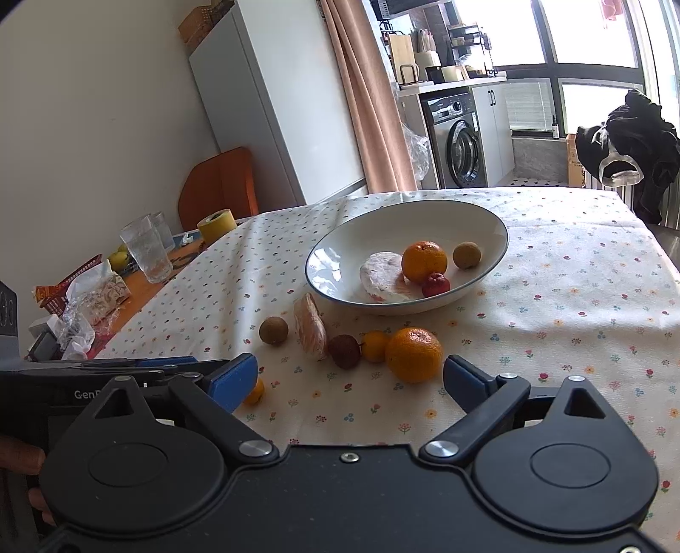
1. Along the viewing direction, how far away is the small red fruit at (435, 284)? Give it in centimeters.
26.4cm
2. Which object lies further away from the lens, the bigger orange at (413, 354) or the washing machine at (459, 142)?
the washing machine
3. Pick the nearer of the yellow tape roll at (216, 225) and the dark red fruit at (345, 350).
the dark red fruit
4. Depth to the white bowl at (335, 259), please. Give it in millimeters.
355mm
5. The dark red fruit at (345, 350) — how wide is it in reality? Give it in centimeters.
2.3cm
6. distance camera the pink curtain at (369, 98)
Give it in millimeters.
1135mm
